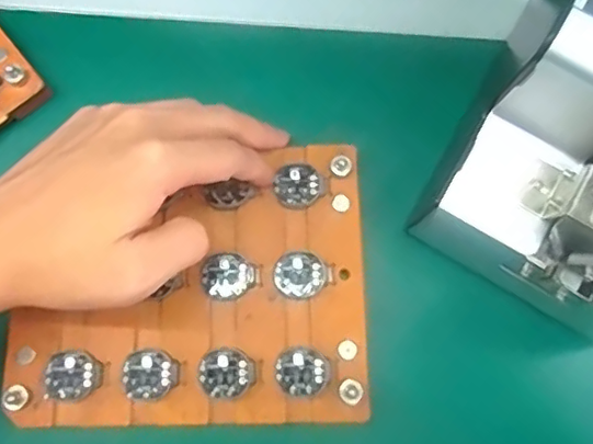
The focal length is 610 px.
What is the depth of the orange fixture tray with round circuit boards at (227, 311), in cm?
33.1
